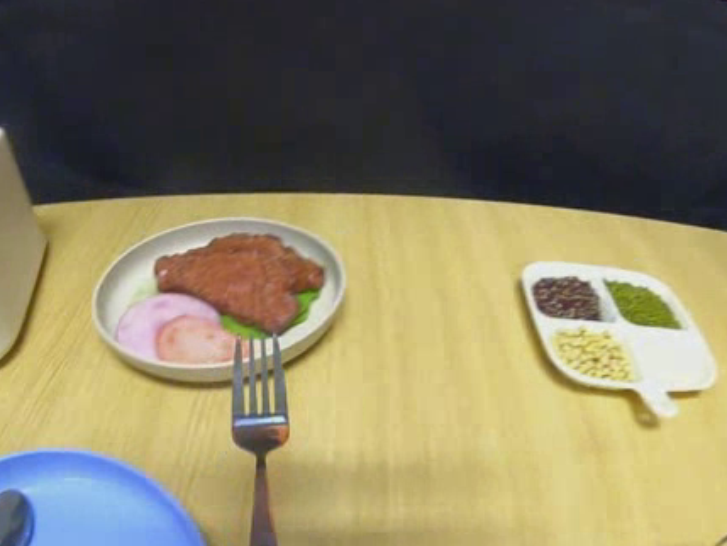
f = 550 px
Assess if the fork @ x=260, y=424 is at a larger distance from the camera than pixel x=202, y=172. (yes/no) no
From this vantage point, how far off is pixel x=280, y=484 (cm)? 30.4 centimeters
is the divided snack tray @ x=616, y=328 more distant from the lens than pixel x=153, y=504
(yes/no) yes
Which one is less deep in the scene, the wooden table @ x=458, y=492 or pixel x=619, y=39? the wooden table @ x=458, y=492
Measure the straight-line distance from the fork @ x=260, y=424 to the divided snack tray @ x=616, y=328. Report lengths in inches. 13.1 inches
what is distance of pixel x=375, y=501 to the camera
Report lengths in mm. 296 millimeters
